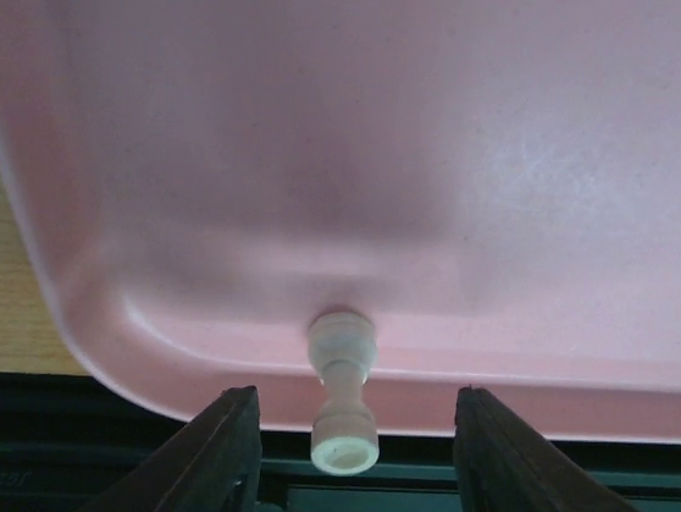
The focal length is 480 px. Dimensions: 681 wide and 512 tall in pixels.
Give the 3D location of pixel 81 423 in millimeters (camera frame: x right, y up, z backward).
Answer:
(-77, -49, -144)

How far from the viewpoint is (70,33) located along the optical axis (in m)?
0.074

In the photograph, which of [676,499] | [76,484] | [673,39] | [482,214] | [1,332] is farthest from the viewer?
[676,499]

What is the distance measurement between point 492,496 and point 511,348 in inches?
1.88

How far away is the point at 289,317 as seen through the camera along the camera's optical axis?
0.365 ft

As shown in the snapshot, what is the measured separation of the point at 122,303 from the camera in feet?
0.350

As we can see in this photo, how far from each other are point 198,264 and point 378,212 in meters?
0.040

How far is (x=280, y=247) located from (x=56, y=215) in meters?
0.041

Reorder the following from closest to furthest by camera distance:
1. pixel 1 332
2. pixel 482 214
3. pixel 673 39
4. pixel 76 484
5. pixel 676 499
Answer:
1. pixel 673 39
2. pixel 482 214
3. pixel 1 332
4. pixel 76 484
5. pixel 676 499

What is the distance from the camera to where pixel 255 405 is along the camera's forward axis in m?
0.099

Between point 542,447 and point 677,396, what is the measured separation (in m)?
0.093

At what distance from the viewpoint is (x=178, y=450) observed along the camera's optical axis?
0.222 feet

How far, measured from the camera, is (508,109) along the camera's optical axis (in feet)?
0.268

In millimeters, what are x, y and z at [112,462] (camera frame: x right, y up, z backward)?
(-73, -66, -155)

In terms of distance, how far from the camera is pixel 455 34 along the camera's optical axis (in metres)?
0.074

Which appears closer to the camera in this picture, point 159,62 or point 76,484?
point 159,62

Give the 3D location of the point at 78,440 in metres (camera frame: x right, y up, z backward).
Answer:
(-0.079, -0.056, -0.147)

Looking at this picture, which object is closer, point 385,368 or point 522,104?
point 522,104

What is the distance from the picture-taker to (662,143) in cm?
8.5

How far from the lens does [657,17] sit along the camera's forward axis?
0.238 ft

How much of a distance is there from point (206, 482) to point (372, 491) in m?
0.116

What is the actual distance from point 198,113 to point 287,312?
0.048m

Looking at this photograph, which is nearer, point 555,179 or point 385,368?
point 555,179
